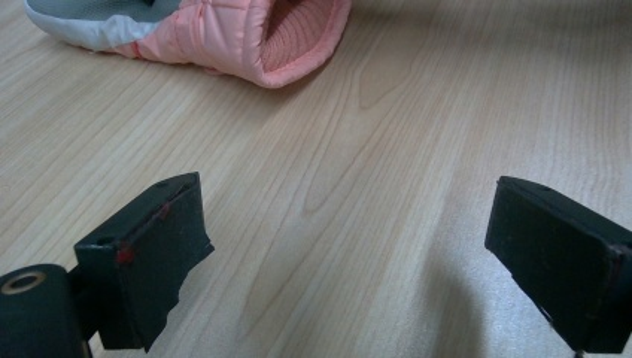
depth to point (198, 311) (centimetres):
11.2
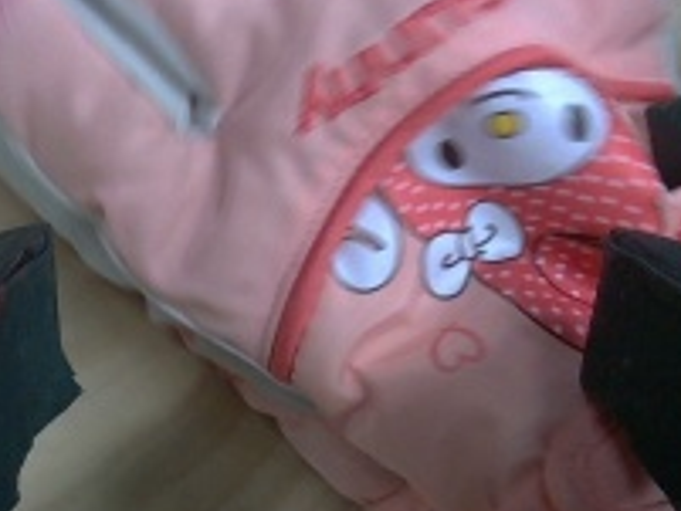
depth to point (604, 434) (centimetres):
9.2
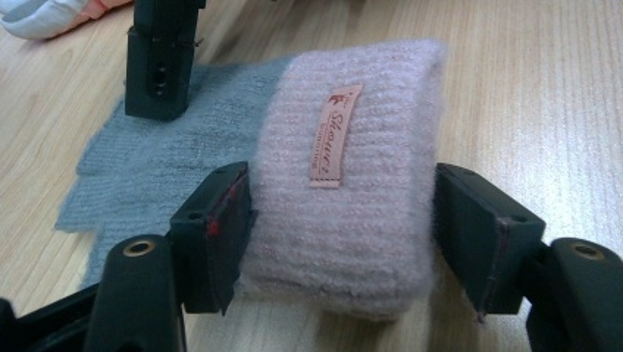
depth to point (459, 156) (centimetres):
11.4
